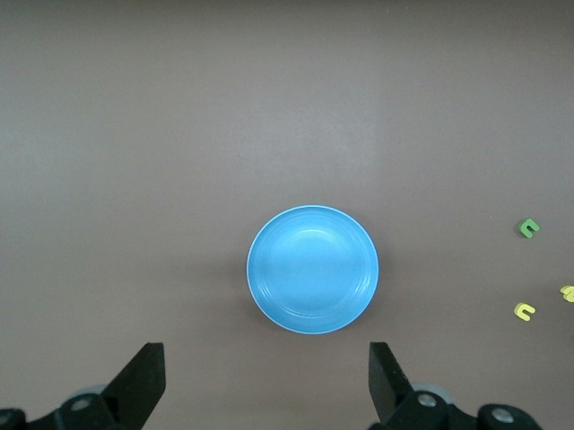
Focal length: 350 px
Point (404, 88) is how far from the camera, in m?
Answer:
about 0.515 metres
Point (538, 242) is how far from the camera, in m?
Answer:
about 0.529 metres
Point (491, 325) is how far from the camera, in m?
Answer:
about 0.542 metres
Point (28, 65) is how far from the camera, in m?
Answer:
about 0.531 metres
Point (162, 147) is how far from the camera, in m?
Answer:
about 0.535 metres
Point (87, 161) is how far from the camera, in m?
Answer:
about 0.541 metres
